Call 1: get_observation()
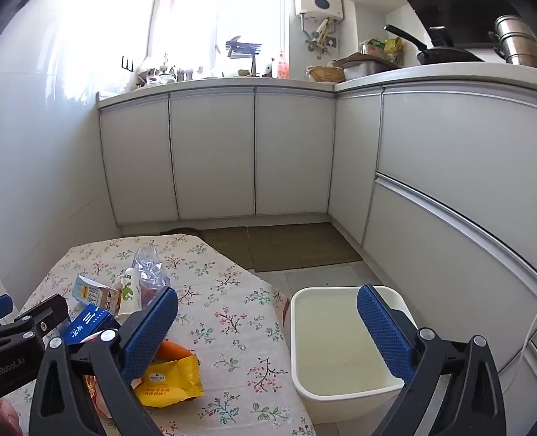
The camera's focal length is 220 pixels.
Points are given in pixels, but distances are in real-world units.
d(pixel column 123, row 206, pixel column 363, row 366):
1255 mm
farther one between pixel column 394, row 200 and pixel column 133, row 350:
pixel column 394, row 200
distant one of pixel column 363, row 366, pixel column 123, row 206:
pixel column 123, row 206
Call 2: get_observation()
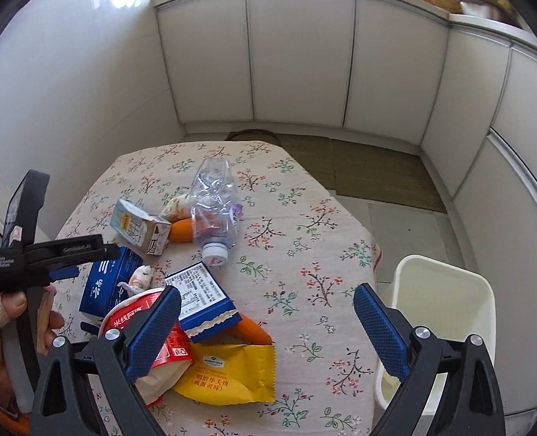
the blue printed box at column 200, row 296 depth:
212 mm
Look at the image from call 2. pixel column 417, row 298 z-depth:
260 mm
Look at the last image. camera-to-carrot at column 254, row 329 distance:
208 mm
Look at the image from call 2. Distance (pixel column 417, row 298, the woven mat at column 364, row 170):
672 mm
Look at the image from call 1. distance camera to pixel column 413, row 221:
552 mm
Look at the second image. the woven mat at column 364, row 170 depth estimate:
828 mm
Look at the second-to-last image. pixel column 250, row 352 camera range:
274 mm
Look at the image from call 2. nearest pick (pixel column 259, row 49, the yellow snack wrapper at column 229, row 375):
the yellow snack wrapper at column 229, row 375
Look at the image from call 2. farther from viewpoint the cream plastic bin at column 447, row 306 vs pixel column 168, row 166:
pixel column 168, row 166
